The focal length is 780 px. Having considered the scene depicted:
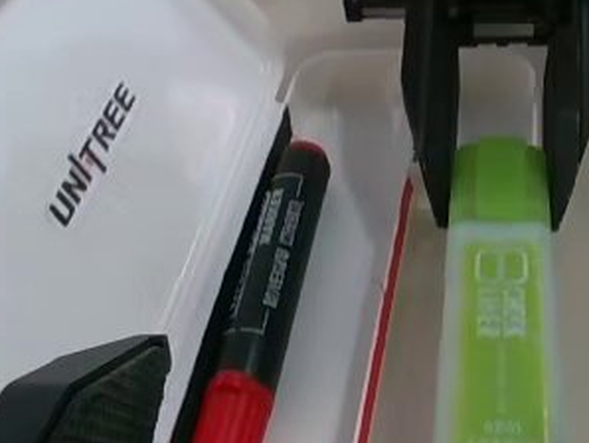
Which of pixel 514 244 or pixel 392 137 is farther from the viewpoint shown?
pixel 392 137

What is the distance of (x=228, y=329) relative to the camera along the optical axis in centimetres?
21.1

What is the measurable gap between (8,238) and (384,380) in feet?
0.330

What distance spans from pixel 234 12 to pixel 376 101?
62mm

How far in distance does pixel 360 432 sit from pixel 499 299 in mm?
50

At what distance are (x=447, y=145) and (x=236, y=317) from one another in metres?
0.077

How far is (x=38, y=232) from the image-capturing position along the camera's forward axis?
0.187 meters

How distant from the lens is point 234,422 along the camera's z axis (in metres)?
0.191

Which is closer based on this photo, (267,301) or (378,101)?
(267,301)

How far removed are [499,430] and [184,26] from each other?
0.488 feet

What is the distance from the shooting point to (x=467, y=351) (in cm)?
18.2

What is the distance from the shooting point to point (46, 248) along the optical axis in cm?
18.7

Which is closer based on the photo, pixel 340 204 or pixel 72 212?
pixel 72 212

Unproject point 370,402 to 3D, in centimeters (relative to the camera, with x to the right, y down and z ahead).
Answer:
(2.0, 4.9, 20.6)

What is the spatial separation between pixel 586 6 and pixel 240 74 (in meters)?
0.104

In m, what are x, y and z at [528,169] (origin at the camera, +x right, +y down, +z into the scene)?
(0.064, -0.014, 0.210)

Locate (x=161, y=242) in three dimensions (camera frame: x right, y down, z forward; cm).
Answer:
(-3.5, 0.6, 21.3)

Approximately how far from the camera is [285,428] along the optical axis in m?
0.205

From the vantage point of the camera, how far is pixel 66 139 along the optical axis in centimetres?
19.9

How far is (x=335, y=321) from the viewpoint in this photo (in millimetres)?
227

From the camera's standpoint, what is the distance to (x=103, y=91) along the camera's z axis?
212 mm
